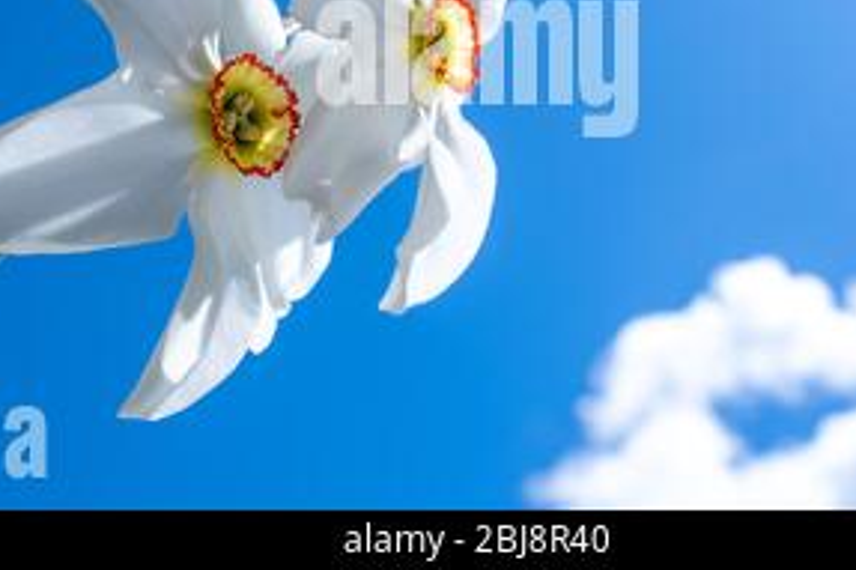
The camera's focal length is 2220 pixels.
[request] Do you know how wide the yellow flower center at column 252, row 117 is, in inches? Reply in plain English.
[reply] The estimated width of the yellow flower center at column 252, row 117 is 0.5 in.
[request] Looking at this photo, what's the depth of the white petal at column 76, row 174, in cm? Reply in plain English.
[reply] From the lens, the white petal at column 76, row 174 is about 23.7 cm away.
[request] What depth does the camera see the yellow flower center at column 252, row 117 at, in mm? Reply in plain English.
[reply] The distance from the camera to the yellow flower center at column 252, row 117 is 247 mm.
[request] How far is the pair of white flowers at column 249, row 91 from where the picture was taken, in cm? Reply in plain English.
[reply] The pair of white flowers at column 249, row 91 lies at roughly 24.7 cm from the camera.
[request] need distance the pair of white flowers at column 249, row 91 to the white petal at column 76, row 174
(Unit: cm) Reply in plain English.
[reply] The actual distance between the pair of white flowers at column 249, row 91 and the white petal at column 76, row 174 is close to 2.2 cm.
